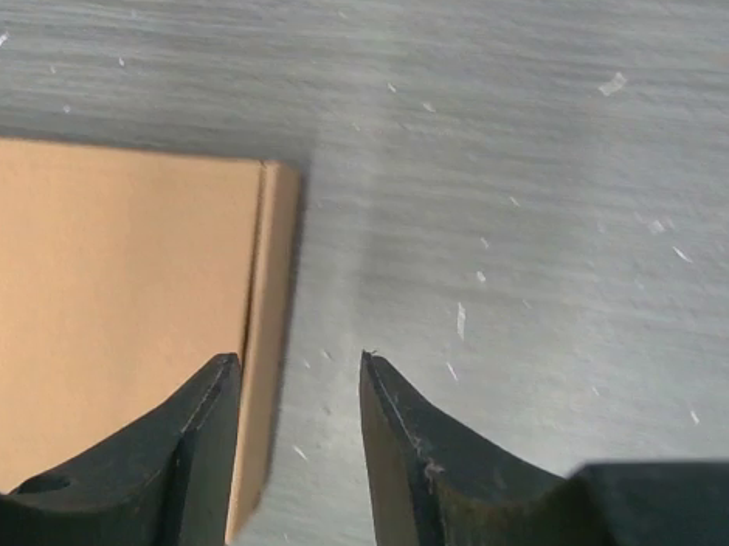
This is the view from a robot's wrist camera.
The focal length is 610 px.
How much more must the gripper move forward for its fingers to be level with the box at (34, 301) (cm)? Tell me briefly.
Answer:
About 10 cm, forward only.
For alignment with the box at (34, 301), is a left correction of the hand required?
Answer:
yes
